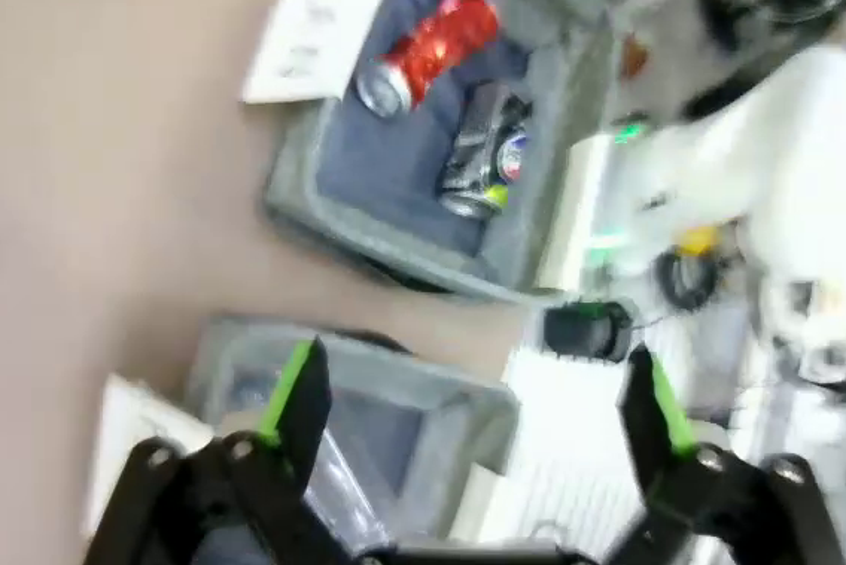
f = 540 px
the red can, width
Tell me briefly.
Just about 4.1 cm.
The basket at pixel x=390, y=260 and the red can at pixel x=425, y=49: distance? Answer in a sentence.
My estimate is 17.6 cm.
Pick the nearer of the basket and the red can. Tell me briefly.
Looks like the basket.
